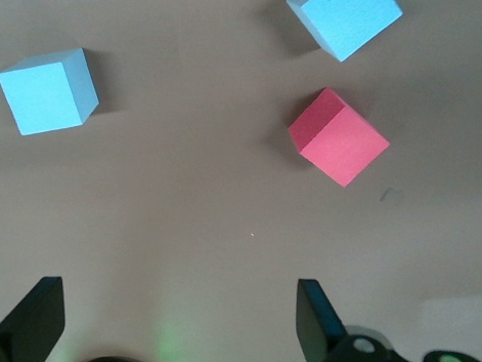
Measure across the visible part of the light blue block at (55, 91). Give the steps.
Real size: about 7.9 cm
Opposite edges: (10, 105), (92, 80)
Apparent size = sqrt((92 - 10)^2 + (105 - 80)^2) = 86 px
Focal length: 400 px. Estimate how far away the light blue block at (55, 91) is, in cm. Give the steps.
Depth = focal length * real size / apparent size = 400 * 7.9 / 86 = 36.7 cm
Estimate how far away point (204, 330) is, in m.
0.56
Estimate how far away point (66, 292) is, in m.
0.53
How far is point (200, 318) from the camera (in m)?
0.55
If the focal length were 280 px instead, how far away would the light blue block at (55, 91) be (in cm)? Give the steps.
Depth = focal length * real size / apparent size = 280 * 7.9 / 86 = 25.7 cm
